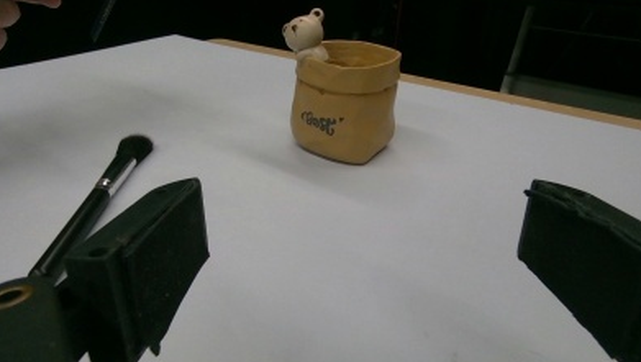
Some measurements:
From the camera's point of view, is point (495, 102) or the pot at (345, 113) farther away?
point (495, 102)
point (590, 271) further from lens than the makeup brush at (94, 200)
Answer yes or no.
no
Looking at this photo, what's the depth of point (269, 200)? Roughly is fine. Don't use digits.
twenty-four centimetres
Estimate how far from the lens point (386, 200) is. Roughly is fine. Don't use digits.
twenty-four centimetres
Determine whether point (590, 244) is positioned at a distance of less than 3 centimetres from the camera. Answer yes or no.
no
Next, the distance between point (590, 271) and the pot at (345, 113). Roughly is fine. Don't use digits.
twenty centimetres
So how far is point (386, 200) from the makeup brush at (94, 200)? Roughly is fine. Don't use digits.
nineteen centimetres
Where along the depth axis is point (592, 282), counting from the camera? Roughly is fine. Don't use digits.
eight centimetres
